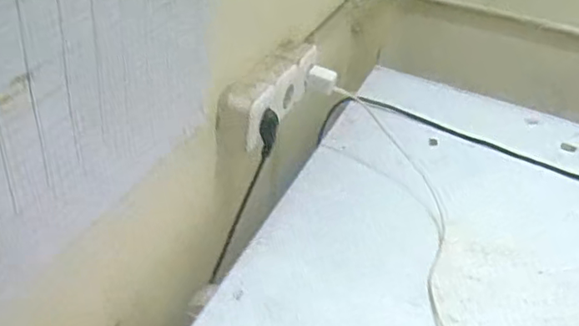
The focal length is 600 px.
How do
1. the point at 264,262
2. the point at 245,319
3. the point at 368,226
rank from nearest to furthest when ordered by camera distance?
the point at 245,319, the point at 264,262, the point at 368,226

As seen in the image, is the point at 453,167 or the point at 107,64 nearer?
the point at 107,64

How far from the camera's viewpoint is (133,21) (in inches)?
21.58

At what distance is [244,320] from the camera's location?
726mm

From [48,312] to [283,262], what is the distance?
33.3 centimetres

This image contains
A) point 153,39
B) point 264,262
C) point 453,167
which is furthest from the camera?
point 453,167

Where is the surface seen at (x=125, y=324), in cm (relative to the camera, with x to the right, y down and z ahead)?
(-20.1, 19.8, 74.0)

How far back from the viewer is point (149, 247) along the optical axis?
74.8cm

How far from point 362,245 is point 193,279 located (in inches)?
9.80

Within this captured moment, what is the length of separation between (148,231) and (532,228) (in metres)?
0.582

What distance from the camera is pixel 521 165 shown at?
1.078 meters

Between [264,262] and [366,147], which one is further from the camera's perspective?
[366,147]

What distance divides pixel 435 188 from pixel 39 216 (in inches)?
25.46

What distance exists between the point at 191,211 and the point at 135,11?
33.9cm

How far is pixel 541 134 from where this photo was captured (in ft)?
3.827

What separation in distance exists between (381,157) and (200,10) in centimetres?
47.0

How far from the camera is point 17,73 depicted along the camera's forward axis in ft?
1.417

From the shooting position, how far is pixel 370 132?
1086 mm

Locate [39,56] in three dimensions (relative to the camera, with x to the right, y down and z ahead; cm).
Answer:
(-18.5, -7.9, 44.8)

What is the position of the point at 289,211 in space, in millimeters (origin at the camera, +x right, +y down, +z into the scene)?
(1, 73, 917)

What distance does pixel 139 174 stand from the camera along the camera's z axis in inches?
25.71

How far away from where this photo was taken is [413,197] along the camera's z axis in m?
0.947
